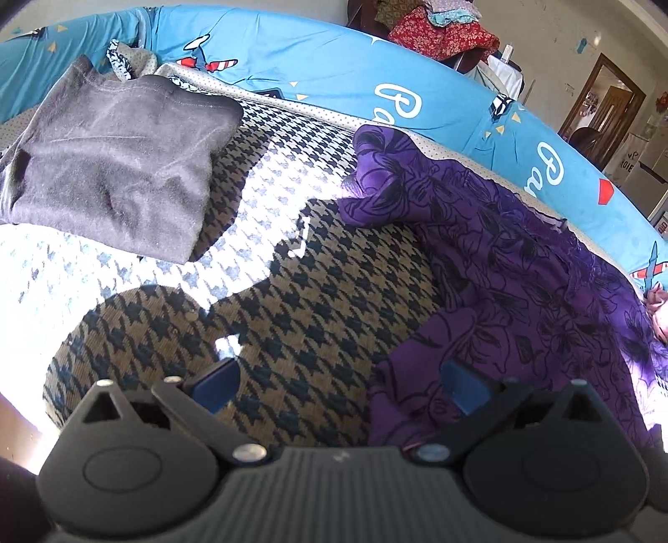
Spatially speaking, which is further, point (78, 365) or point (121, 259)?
point (121, 259)

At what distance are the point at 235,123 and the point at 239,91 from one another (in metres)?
0.278

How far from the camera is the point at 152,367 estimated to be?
0.513ft

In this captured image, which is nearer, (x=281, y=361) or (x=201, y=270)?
(x=281, y=361)

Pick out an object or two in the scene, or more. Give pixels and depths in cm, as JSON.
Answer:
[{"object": "houndstooth blanket", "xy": [292, 301], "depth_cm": 22.4}, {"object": "folded grey garment", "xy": [117, 171], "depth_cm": 18.4}, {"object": "blue printed sheet", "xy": [376, 79], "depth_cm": 43.7}]

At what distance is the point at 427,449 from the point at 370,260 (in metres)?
0.229

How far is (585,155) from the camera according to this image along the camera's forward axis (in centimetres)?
159.0

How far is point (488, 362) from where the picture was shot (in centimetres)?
21.8

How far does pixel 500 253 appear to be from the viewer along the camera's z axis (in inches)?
13.90

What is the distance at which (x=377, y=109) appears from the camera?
454mm

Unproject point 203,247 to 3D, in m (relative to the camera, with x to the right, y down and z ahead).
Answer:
(-0.108, -0.033, 0.228)

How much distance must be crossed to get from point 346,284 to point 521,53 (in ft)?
13.769

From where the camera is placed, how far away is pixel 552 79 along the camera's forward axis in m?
2.495

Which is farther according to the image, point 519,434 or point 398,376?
point 398,376

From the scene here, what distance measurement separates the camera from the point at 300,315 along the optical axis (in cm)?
21.8

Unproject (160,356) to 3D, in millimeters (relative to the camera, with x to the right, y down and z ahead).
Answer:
(-109, 41, 163)

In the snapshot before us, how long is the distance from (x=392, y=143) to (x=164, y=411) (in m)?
0.308

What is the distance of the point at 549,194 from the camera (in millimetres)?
491
